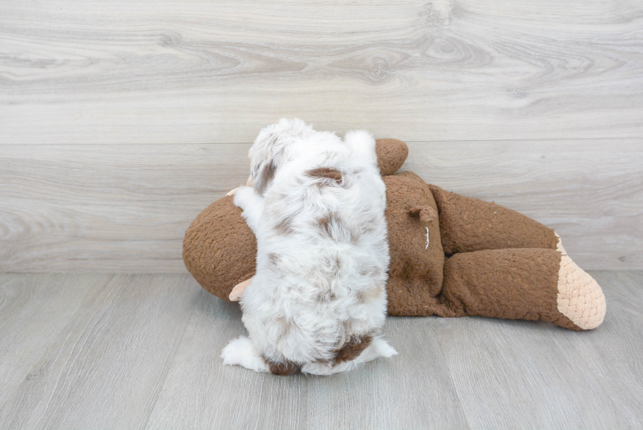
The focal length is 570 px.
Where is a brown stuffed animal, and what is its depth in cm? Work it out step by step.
Position in the image: (429, 254)
Edge pixels: (186, 231), (600, 287)
Span in the image = √((600 - 186)² + (287 - 231)²) = 418 px
Physical span ≈ 53.4 cm
Distance = focal length × physical span / span in the image = 570 × 53.4 / 418 = 72.8 cm
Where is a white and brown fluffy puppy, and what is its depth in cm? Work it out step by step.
Position in the image: (313, 252)
Edge pixels: (310, 372), (317, 132)
Span in the image = √((317 - 310)² + (372 - 132)²) = 240 px
Physical span ≈ 26.2 cm
Distance = focal length × physical span / span in the image = 570 × 26.2 / 240 = 62.2 cm
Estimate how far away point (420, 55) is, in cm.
75.9
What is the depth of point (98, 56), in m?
0.766
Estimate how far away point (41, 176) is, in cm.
81.9
